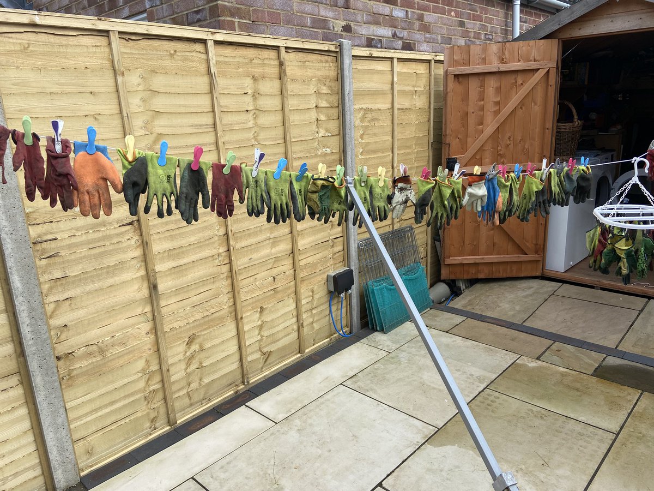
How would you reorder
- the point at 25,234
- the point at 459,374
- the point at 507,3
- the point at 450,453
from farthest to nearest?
the point at 507,3, the point at 459,374, the point at 450,453, the point at 25,234

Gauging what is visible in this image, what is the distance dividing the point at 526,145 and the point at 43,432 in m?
5.42

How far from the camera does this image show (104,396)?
3.23 meters

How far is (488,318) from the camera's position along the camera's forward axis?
5.37 metres

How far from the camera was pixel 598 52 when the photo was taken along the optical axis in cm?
735

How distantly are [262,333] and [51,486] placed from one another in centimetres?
186

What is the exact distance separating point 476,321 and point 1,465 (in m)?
4.43

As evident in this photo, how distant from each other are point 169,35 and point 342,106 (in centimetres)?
181

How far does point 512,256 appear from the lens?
614cm

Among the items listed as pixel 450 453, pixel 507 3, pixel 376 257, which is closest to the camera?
pixel 450 453

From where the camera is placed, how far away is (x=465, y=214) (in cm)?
588

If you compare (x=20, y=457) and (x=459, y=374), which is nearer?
(x=20, y=457)

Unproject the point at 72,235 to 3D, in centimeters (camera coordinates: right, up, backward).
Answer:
(-158, 6, -294)

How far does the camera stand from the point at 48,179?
1917 millimetres

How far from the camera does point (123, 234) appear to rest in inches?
126

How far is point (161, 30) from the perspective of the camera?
3145 mm

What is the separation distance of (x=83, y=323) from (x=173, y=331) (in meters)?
0.67

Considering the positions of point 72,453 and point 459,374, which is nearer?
point 72,453

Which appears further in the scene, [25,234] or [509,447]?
[509,447]

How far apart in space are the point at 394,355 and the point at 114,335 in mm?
2566

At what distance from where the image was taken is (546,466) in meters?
3.09

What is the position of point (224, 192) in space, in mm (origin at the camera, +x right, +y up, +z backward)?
(-516, 268, -2385)

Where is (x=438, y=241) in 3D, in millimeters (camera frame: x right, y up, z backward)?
(1467, 47, -6215)
